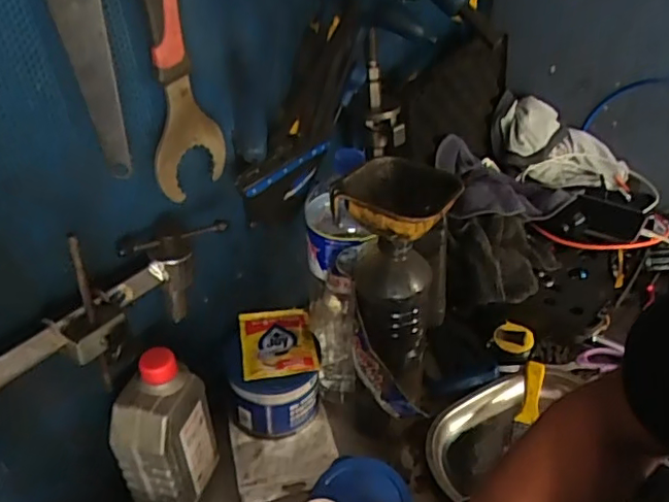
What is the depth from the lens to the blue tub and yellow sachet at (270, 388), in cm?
67.5
